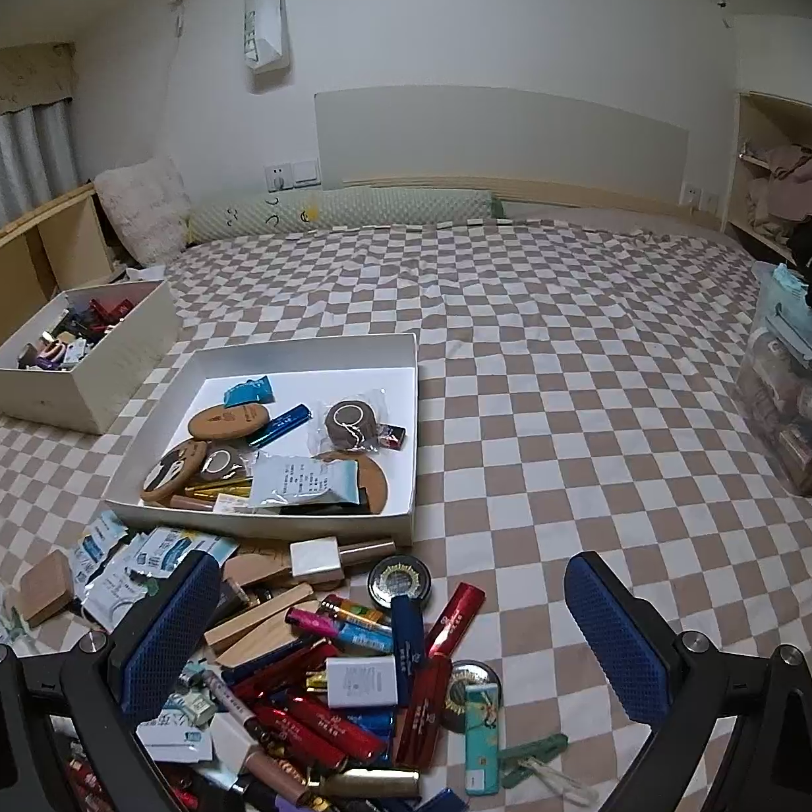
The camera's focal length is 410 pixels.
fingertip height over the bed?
19.1 centimeters
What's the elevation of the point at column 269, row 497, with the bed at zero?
4.0 centimeters
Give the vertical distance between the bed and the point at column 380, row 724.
2.1 centimeters
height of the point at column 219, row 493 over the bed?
3.2 centimeters
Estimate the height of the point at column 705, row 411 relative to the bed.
0.0 centimeters
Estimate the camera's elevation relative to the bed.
30.9 centimeters
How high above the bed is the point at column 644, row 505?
0.0 centimeters
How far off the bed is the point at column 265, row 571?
2.5 centimeters
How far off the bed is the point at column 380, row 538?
2.4 centimeters
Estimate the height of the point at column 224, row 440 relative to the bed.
3.0 centimeters
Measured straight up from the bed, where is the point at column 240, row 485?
2.4 centimeters
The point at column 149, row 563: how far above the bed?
4.2 centimeters
